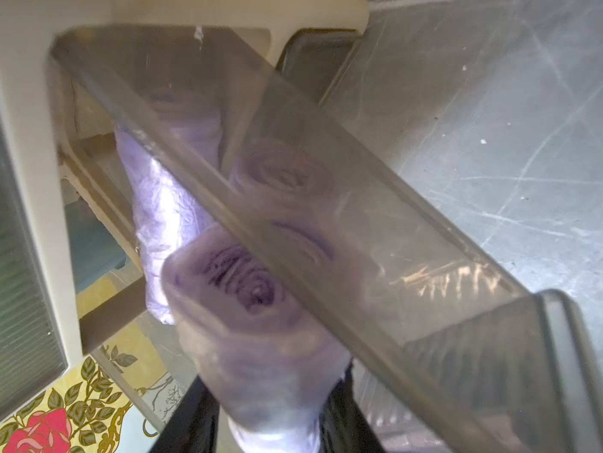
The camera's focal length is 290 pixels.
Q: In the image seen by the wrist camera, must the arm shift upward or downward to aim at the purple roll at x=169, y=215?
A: Up.
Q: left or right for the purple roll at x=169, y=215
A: Left.
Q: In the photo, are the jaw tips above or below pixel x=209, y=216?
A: Below.
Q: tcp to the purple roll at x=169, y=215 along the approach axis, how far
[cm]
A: 3.7 centimeters.
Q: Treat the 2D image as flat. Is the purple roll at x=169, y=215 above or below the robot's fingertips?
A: Above.
